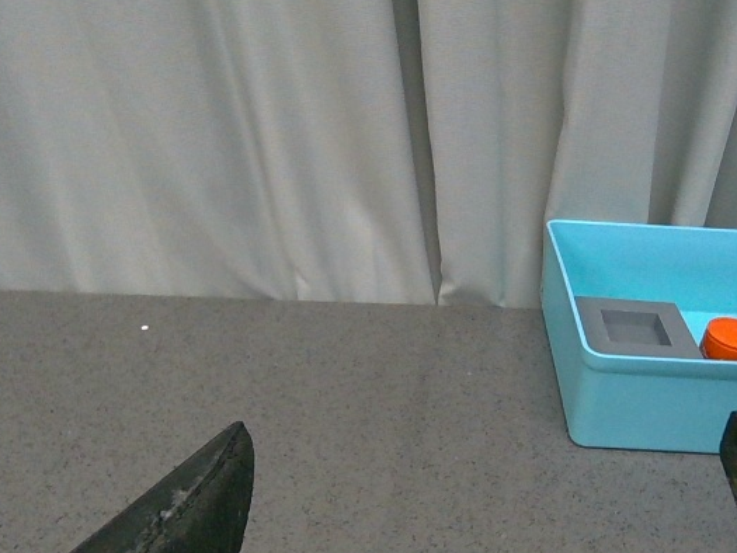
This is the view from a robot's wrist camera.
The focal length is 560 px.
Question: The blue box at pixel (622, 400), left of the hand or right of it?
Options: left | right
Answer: right

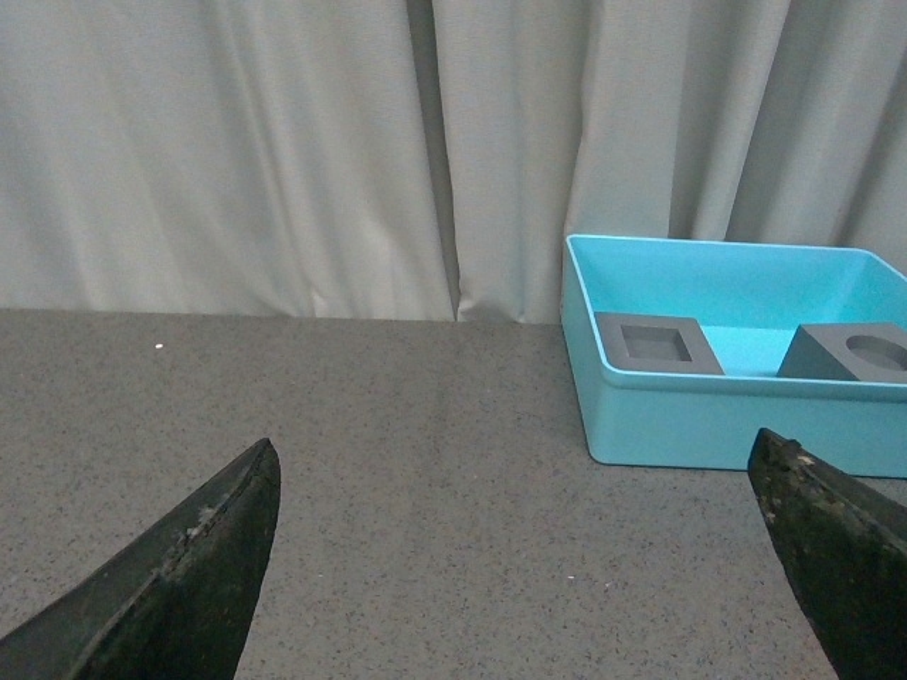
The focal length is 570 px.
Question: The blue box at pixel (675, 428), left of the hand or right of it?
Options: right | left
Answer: right

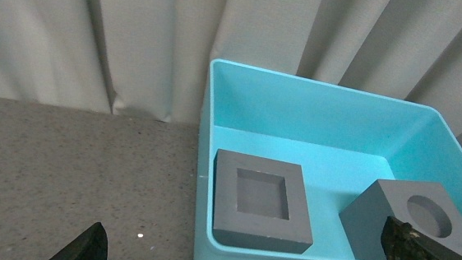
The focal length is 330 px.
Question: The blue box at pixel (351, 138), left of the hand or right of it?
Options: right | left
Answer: right

